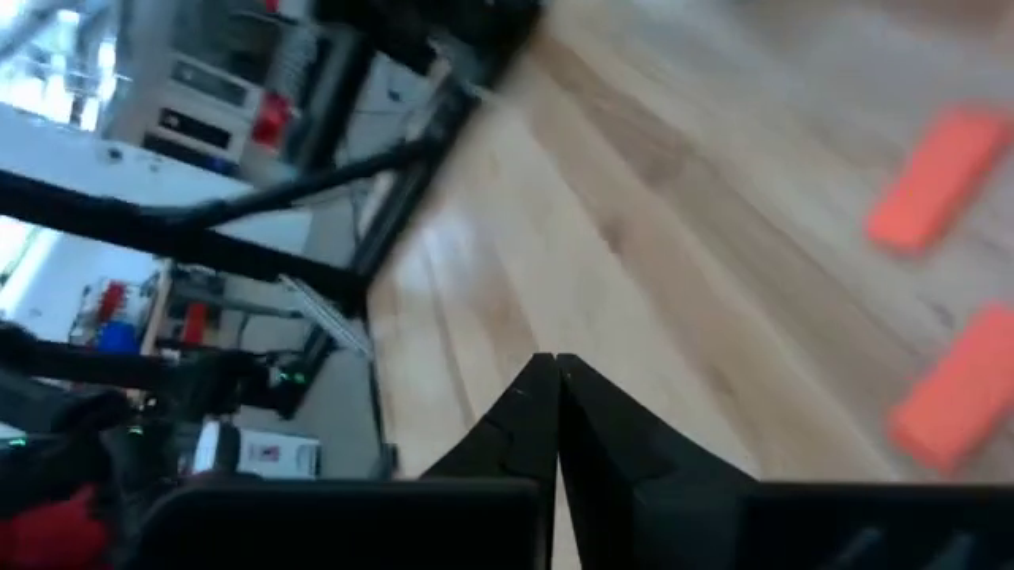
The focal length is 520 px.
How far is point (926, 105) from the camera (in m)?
0.21
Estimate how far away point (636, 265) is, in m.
0.32
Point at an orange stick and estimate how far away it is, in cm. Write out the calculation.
Location: (967, 141)
Endpoints: (911, 158), (970, 200)
Span in pixels = sqrt((970 - 911)^2 + (200 - 158)^2) = 72 px
True span ≈ 2.7 cm
Distance = focal length * true span / span in pixels = 520 * 2.7 / 72 = 19.5 cm
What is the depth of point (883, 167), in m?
0.22
